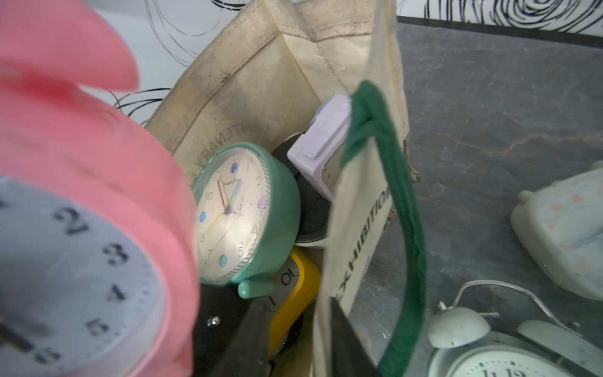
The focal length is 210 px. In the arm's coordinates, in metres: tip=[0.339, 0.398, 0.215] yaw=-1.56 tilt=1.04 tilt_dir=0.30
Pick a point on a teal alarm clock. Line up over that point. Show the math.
Teal alarm clock: pixel (241, 212)
Going straight down, the gripper lands at: (371, 312)
Error right in the image ≈ -0.069 m
Error up in the image ≈ 0.069 m
Image right, in the arm's axes = (cos(yaw), sin(yaw)) = (cos(-1.56), sin(-1.56)) = (0.011, -1.000)
Image up, in the arm's axes = (-sin(yaw), cos(yaw)) = (1.000, 0.011)
Move = error right * image right + error up * image up = -0.069 * (0.011, -1.000) + 0.069 * (1.000, 0.011) = (0.068, 0.070) m
Target = tip + move = (0.339, 0.398) + (0.068, 0.070) = (0.407, 0.468) m
Length of the move = sqrt(0.068^2 + 0.070^2) = 0.098 m
Lined up to begin with (within 0.02 m)? 0.098 >= 0.02, so no
